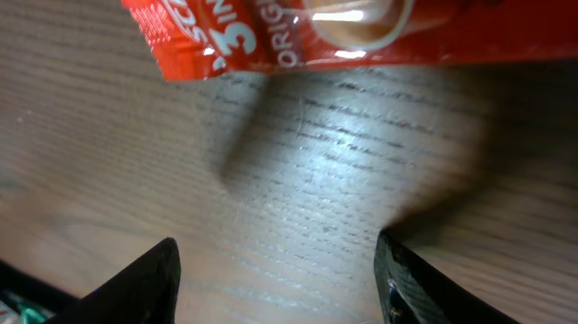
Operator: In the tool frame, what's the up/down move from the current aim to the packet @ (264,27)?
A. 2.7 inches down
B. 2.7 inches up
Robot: B
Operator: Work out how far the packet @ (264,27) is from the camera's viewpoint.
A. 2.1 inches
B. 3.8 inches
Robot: A
